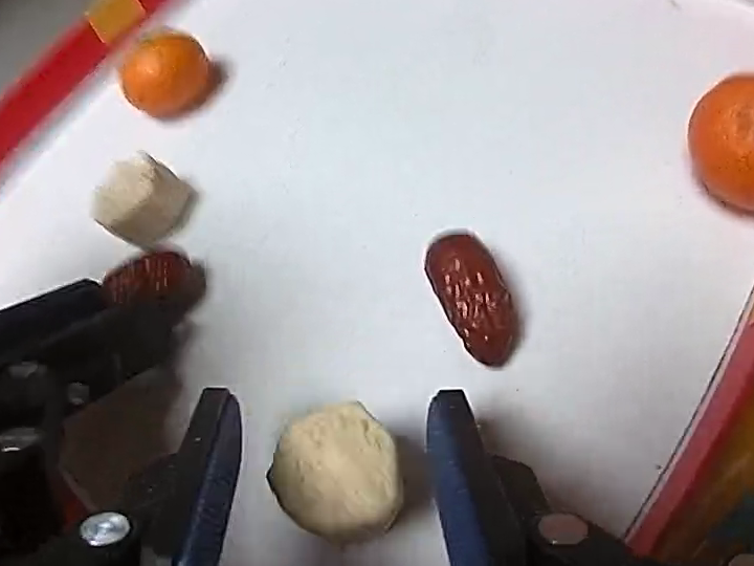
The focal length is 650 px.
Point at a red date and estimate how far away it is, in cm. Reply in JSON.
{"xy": [465, 275], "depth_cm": 13.7}
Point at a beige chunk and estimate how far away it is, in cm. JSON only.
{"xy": [337, 483], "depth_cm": 10.9}
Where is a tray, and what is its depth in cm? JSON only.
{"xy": [430, 62], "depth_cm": 20.1}
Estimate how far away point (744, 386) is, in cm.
9.6
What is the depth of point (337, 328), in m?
0.156
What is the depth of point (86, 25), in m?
0.243
